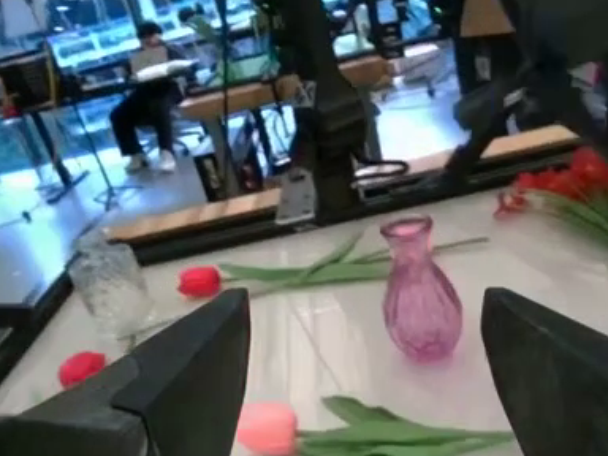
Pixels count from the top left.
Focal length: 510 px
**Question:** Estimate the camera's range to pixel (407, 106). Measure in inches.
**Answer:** 160.6

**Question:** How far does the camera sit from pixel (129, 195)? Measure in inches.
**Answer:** 153.3

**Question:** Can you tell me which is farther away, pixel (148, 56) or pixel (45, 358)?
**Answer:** pixel (148, 56)

